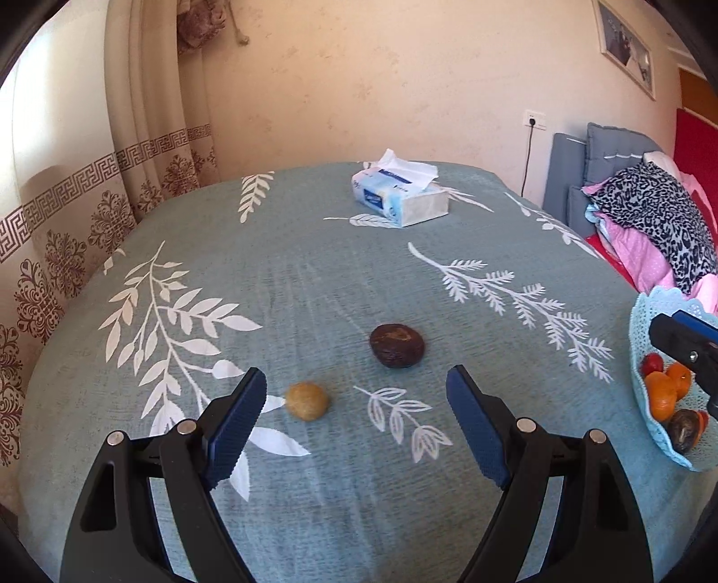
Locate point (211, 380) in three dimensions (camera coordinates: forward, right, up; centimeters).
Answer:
(19.2, -11.5, -6.8)

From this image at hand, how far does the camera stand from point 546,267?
29.1 centimetres

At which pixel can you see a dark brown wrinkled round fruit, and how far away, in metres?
[397, 345], 0.193 metres

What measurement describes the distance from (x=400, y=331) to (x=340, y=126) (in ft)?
3.435

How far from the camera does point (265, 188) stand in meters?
0.458

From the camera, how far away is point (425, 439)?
158 millimetres

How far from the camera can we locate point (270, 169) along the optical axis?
102.3 centimetres

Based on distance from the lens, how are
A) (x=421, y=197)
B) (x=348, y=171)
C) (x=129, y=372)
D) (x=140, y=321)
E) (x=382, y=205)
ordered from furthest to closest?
(x=348, y=171) > (x=382, y=205) > (x=421, y=197) > (x=140, y=321) > (x=129, y=372)

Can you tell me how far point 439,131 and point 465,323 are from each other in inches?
44.53

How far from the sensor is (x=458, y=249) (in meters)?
0.319

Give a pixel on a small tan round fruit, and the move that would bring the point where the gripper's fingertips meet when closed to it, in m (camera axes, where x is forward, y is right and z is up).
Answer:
(308, 400), offset (0.033, -0.030, -0.031)

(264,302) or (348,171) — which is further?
(348,171)

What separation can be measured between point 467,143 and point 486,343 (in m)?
1.220

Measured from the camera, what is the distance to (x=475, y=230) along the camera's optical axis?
1.161 feet

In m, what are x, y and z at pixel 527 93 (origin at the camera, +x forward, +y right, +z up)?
(0.912, 0.873, 1.030)

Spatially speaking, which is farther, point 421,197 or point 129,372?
point 421,197

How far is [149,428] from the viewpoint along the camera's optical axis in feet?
0.495

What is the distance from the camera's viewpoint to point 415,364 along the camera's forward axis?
0.204 meters

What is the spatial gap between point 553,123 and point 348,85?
1150 millimetres
